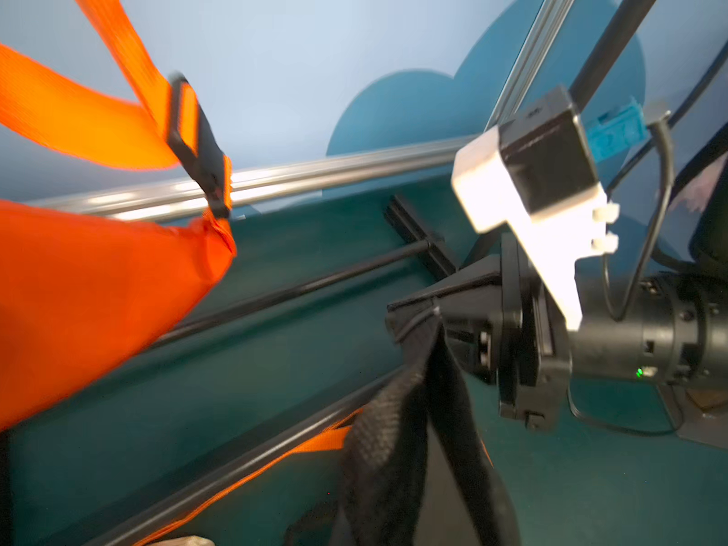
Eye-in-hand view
(1) what is distance of the spot at <345, 50> to the camera
Tell me briefly.
Solution: 0.426 m.
(2) The spot at <669, 162> is how far from the spot at <577, 519>? Answer in a sentence.
Solution: My estimate is 0.377 m.
(3) What distance is there between the spot at <265, 260> and the spot at <662, 353>? Tell me briefly.
Solution: approx 0.411 m
